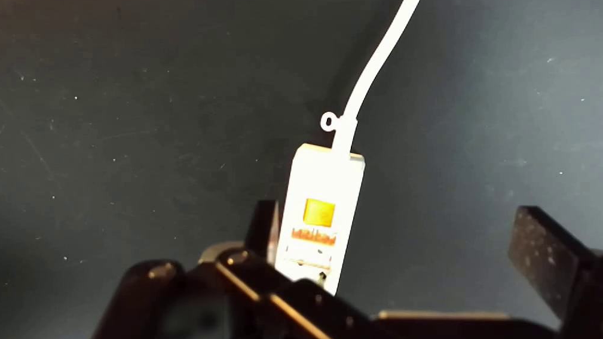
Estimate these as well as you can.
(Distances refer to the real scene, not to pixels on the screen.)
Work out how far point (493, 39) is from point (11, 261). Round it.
45 cm.

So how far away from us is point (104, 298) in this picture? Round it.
42 cm.

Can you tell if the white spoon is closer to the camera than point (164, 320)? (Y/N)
No white spoon visible.

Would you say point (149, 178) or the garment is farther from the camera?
Not visible.

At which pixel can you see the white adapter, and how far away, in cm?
(324, 179), 31 cm

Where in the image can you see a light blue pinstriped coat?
Can't see any light blue pinstriped coat.

